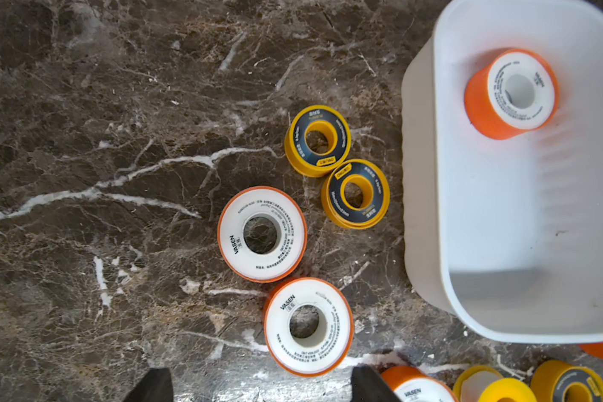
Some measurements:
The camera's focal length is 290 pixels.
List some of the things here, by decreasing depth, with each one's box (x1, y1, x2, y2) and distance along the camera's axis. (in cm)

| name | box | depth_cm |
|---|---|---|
| orange white tape roll | [464, 49, 558, 140] | 26.2 |
| yellow white tape spool | [284, 105, 351, 177] | 24.8 |
| yellow black tape roll | [321, 159, 390, 229] | 24.7 |
| orange white tape roll | [217, 186, 307, 282] | 23.2 |
| orange white tape roll | [263, 277, 354, 377] | 22.6 |

